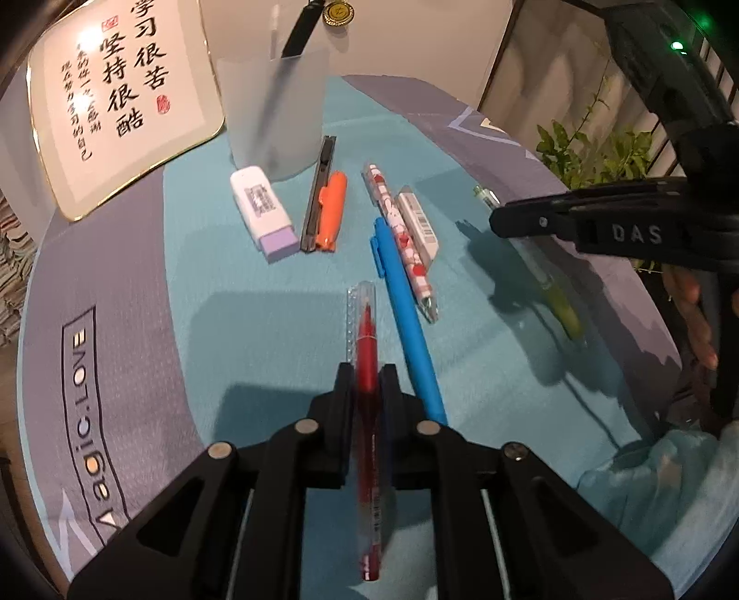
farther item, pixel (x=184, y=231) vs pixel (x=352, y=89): pixel (x=352, y=89)
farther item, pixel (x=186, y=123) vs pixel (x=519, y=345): pixel (x=186, y=123)
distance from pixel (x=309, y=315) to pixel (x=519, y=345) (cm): 11.9
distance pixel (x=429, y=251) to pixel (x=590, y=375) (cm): 13.9
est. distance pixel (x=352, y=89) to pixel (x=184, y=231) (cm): 30.6
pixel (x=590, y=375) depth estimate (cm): 14.3
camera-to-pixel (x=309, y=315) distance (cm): 14.1
